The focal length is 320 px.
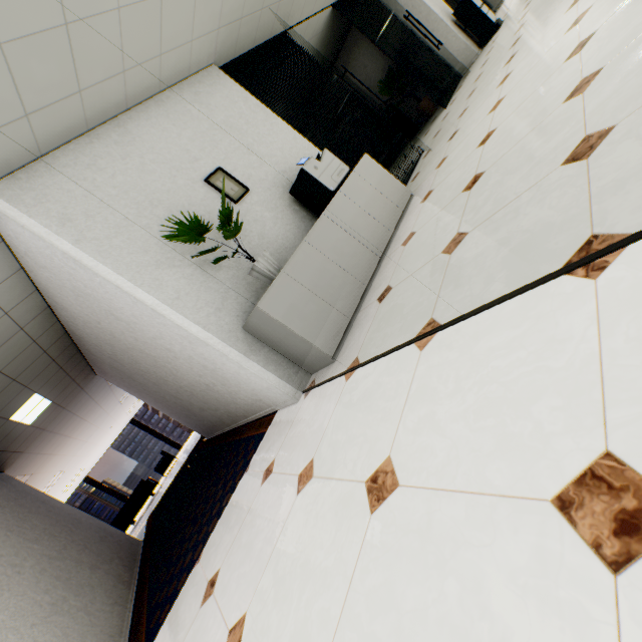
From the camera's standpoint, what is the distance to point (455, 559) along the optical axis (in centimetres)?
80

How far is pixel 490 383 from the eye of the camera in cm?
106

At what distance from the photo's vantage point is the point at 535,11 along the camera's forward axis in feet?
14.9

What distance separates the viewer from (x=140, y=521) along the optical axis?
36.0 feet

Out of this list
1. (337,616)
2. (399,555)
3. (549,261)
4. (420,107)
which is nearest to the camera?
(399,555)

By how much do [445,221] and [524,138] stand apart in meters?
0.66

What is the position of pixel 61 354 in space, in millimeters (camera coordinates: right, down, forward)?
(-4298, 557, 5320)

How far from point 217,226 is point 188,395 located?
112 inches

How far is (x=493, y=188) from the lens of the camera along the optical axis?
2.03 metres

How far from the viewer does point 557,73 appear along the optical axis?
227 centimetres

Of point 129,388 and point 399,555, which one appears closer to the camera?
point 399,555

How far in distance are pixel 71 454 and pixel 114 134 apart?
432 inches

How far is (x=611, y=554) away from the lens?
57cm

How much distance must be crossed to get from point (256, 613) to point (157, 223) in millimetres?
2973

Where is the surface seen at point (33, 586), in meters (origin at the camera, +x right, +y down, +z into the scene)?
(-2.74, 2.53, 3.06)

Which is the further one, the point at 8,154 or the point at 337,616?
the point at 8,154

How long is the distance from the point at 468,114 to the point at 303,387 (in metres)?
4.07

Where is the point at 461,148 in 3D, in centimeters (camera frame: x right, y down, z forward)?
(148, -181, 337)

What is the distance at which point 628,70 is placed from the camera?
1.48 metres

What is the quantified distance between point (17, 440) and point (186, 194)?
607 cm

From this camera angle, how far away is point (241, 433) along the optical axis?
4.43 m

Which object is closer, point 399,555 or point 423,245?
point 399,555

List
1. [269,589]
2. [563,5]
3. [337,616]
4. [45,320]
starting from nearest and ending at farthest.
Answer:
1. [337,616]
2. [269,589]
3. [563,5]
4. [45,320]
